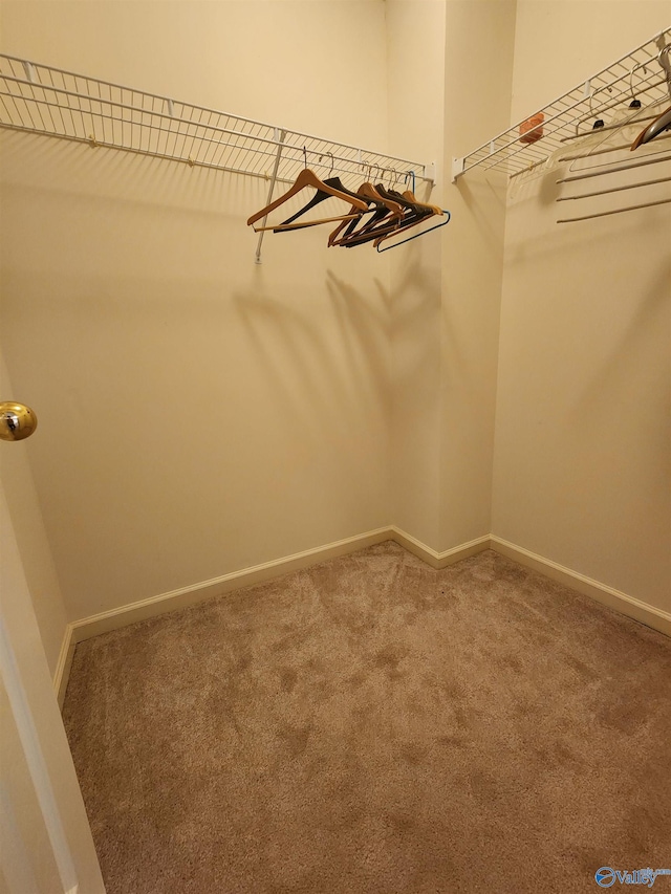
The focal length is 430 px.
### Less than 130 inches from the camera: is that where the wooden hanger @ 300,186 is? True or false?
True

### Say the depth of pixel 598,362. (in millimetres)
Approximately 1759 millimetres.

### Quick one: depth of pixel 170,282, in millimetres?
Looks like 1747 millimetres.

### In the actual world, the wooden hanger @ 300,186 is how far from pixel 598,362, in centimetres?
Approximately 133.4 centimetres.

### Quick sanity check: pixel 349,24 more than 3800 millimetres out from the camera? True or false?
False

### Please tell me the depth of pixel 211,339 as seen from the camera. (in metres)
That's 1.850 metres.

